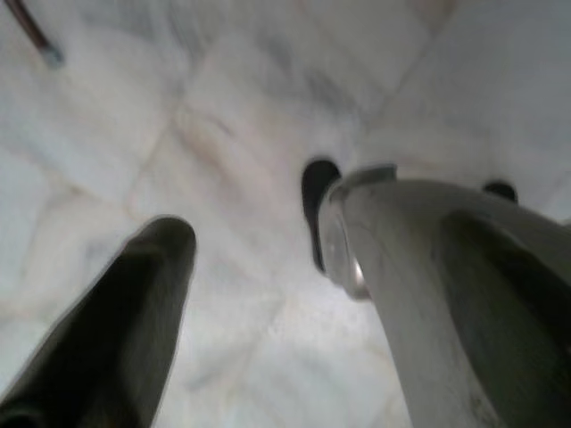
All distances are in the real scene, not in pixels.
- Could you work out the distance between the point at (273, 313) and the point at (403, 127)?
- 351 mm
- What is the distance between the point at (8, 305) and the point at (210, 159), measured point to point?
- 411 mm
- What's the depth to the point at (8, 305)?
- 586 mm
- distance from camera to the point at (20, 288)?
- 581 mm
